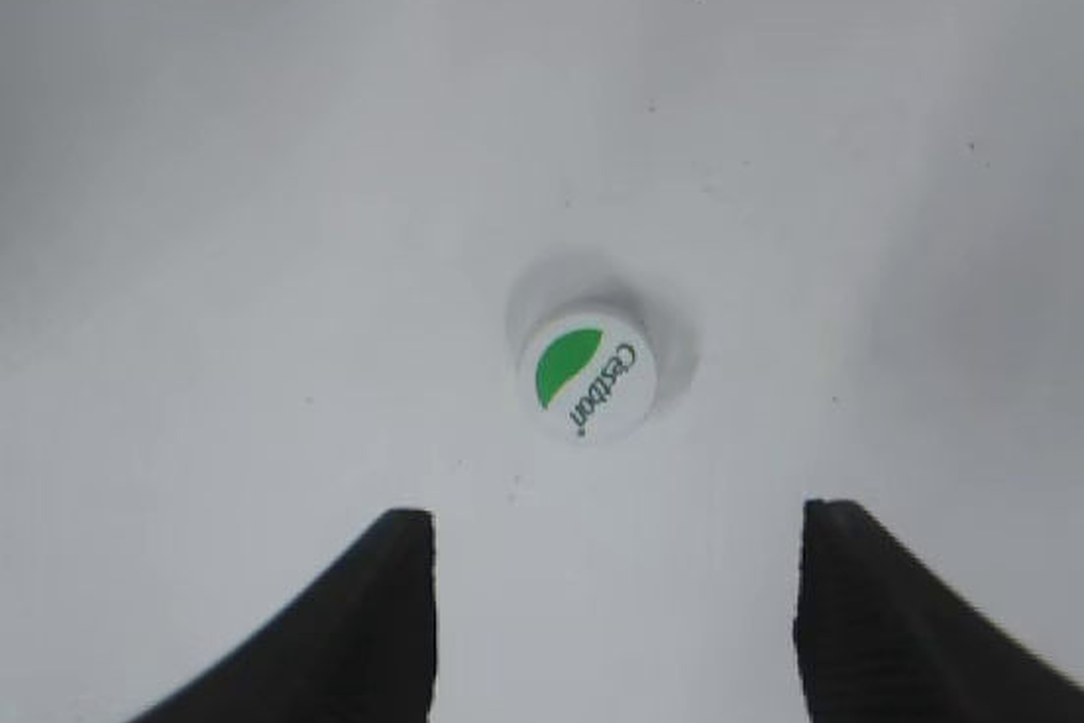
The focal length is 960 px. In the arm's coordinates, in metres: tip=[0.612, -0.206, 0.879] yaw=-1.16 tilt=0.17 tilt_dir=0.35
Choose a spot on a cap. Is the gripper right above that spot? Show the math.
Cap: pixel (586, 380)
Spot straight below the gripper: (611, 397)
Gap right in the image ≈ -0.005 m
Gap up in the image ≈ 0.003 m
Image right, in the arm's axes = (cos(yaw), sin(yaw)) = (cos(-1.16), sin(-1.16)) = (0.399, -0.917)
Image up, in the arm's axes = (-sin(yaw), cos(yaw)) = (0.917, 0.399)
Move = gap right * image right + gap up * image up = -0.005 * (0.399, -0.917) + 0.003 * (0.917, 0.399) = (0.001, 0.006) m
Target = tip + move = (0.612, -0.206) + (0.001, 0.006) = (0.613, -0.200) m
Distance to move = sqrt(0.001^2 + 0.006^2) = 0.006 m
Lined up (within 0.02 m)? 0.006 < 0.02, so yes
